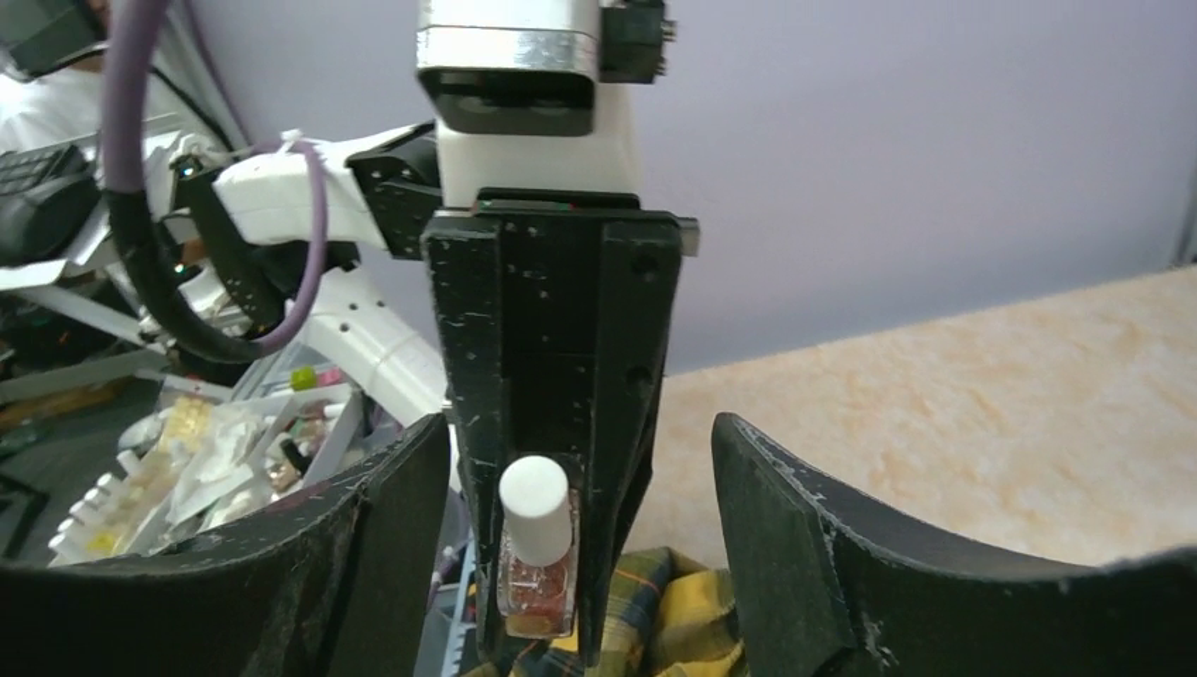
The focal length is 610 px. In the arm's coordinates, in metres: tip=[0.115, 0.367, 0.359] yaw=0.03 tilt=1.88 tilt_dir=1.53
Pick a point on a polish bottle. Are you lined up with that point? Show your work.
Polish bottle: pixel (538, 543)
Going straight down, the gripper lands at: (613, 533)
Gap right in the image ≈ -0.015 m
Gap up in the image ≈ -0.018 m
Image right, in the arm's axes = (cos(yaw), sin(yaw)) = (cos(0.03), sin(0.03)) = (1.000, 0.030)
Image up, in the arm's axes = (-sin(yaw), cos(yaw)) = (-0.030, 1.000)
Move = gap right × image right + gap up × image up = -0.015 × (1.000, 0.030) + (-0.018) × (-0.030, 1.000) = (-0.014, -0.018) m
Target = tip + move = (0.115, 0.367) + (-0.014, -0.018) = (0.101, 0.349) m
Distance to move = √((-0.014)² + (-0.018)²) = 0.023 m
Lined up (within 0.02 m)? 0.023 ≥ 0.02, so no
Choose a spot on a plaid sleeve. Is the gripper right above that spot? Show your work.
Plaid sleeve: pixel (671, 633)
Going straight down, the gripper lands at: (613, 533)
Gap right in the image ≈ -0.005 m, after correcting for the viewing angle (in raw pixels, the point is right of the landing spot)
Gap up in the image ≈ 0.118 m, after correcting for the viewing angle (in raw pixels, the point is below the landing spot)
Image right, in the arm's axes = (cos(yaw), sin(yaw)) = (cos(0.03), sin(0.03)) = (1.000, 0.030)
Image up, in the arm's axes = (-sin(yaw), cos(yaw)) = (-0.030, 1.000)
Move = gap right × image right + gap up × image up = -0.005 × (1.000, 0.030) + 0.118 × (-0.030, 1.000) = (-0.009, 0.118) m
Target = tip + move = (0.115, 0.367) + (-0.009, 0.118) = (0.106, 0.485) m
Distance to move = √((-0.009)² + 0.118²) = 0.118 m
Lined up (within 0.02 m)? 0.118 ≥ 0.02, so no
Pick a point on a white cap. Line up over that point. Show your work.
White cap: pixel (534, 483)
Going straight down, the gripper lands at: (613, 533)
Gap right in the image ≈ -0.011 m
Gap up in the image ≈ -0.017 m, after correcting for the viewing angle (in raw pixels, the point is above the landing spot)
Image right, in the arm's axes = (cos(yaw), sin(yaw)) = (cos(0.03), sin(0.03)) = (1.000, 0.030)
Image up, in the arm's axes = (-sin(yaw), cos(yaw)) = (-0.030, 1.000)
Move = gap right × image right + gap up × image up = -0.011 × (1.000, 0.030) + (-0.017) × (-0.030, 1.000) = (-0.010, -0.017) m
Target = tip + move = (0.115, 0.367) + (-0.010, -0.017) = (0.105, 0.350) m
Distance to move = √((-0.010)² + (-0.017)²) = 0.01972 m
Lined up before the move (within 0.02 m)? 0.01972 < 0.02, so yes
